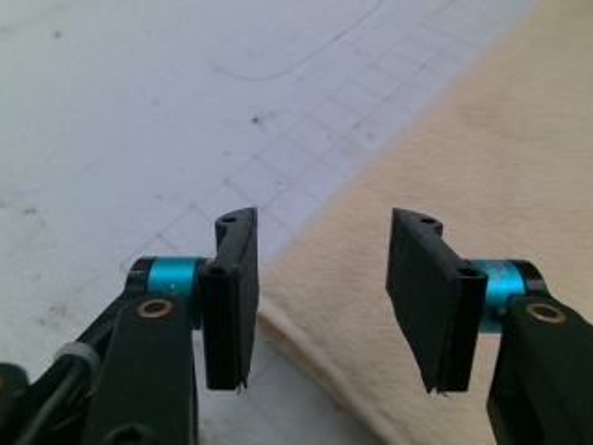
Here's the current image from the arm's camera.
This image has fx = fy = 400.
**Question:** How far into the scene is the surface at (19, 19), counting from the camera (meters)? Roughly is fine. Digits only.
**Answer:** 0.26

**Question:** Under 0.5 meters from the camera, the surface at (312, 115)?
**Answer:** yes

